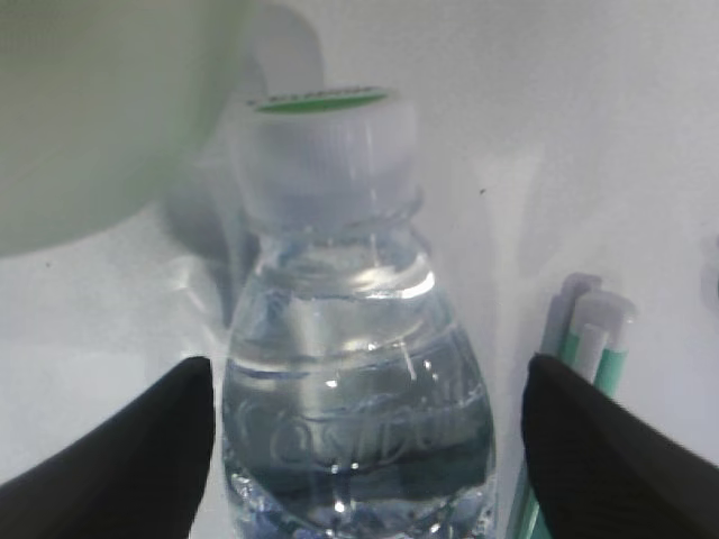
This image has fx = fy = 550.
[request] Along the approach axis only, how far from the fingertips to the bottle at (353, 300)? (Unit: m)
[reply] 0.011
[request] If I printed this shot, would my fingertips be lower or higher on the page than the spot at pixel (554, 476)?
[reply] higher
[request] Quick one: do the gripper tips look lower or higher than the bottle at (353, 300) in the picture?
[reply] lower
